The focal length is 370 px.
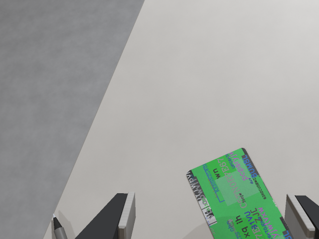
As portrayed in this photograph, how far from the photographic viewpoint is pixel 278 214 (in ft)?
0.904

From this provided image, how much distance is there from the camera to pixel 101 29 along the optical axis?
137.0 centimetres

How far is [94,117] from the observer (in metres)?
0.345

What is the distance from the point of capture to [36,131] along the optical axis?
121.5 cm

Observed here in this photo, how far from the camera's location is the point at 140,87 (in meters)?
0.352

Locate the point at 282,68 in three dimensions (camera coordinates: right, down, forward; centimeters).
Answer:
(11.4, -4.8, 33.4)

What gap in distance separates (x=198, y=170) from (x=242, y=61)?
0.380ft

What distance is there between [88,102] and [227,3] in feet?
2.976

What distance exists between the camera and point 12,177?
3.783 feet

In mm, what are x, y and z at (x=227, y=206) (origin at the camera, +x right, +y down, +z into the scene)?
(53, 69, 285)

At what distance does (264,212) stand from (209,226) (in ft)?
0.143

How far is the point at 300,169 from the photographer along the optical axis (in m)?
0.289

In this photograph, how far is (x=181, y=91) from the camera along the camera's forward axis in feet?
1.120

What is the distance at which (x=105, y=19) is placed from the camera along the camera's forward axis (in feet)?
4.557

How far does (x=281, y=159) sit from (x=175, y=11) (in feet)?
0.633

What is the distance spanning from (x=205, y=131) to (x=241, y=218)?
3.14 inches

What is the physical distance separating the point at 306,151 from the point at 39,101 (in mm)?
1112

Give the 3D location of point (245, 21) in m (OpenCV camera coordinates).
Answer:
(0.086, -0.100, 0.366)
